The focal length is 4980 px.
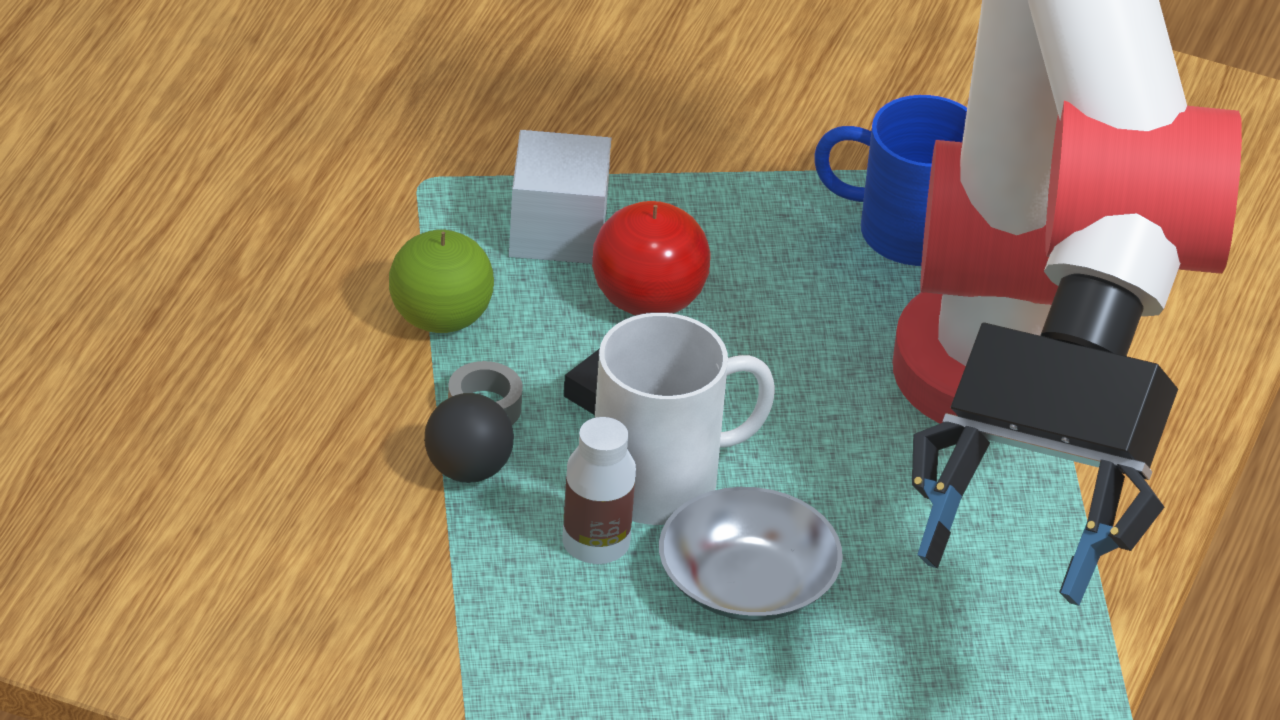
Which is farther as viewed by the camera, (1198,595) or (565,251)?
(1198,595)

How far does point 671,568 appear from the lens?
308.4 centimetres

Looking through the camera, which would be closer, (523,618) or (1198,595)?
(523,618)

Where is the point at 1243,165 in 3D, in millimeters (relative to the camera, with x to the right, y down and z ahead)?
(417, -134, 3443)

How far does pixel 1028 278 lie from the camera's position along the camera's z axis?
314.5 centimetres

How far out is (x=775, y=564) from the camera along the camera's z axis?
10.228 feet

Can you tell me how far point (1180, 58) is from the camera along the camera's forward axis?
3.53 m

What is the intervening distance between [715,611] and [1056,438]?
0.873 ft

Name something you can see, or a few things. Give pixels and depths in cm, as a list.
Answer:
- ball (469, 437): 312.3 cm
- mug (895, 170): 329.7 cm

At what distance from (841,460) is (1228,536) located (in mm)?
1215

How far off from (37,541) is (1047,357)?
649 millimetres

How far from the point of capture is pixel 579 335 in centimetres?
327.2

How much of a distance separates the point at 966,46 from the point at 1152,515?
27.89 inches

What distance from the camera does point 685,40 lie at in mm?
3510

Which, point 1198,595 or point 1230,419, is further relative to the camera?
point 1198,595

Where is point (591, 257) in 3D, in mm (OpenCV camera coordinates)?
(-32, -68, 3321)

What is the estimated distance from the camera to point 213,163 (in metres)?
3.38

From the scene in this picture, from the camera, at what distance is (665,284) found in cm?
324.5
